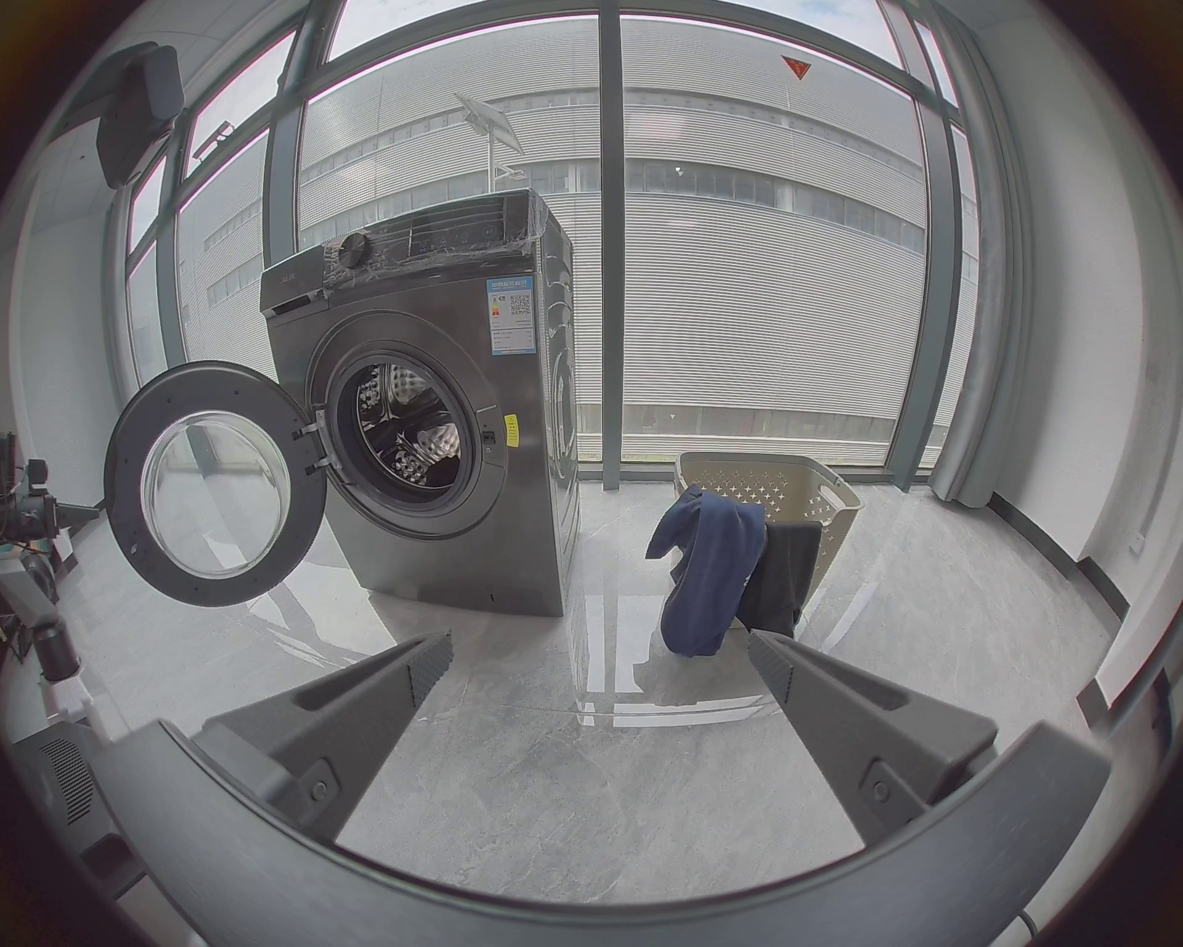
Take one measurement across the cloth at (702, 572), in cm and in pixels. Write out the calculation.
Real span ≈ 19.7 cm
Edges: (647, 549), (743, 590)
Apparent span = √((743 - 647)² + (590 - 549)²) = 104 px
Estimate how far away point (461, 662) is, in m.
0.618
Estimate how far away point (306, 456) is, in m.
0.505
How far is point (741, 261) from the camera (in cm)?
101.1
